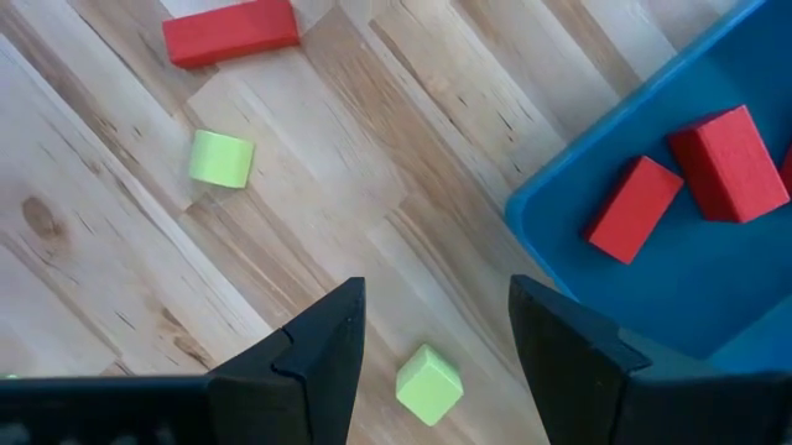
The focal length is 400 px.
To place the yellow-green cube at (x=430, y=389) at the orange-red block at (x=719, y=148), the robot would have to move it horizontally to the right in the image.
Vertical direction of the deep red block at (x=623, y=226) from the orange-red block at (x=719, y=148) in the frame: down
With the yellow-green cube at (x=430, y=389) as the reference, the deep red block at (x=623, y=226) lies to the right in the picture.
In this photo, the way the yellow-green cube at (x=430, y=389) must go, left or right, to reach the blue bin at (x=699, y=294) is right.
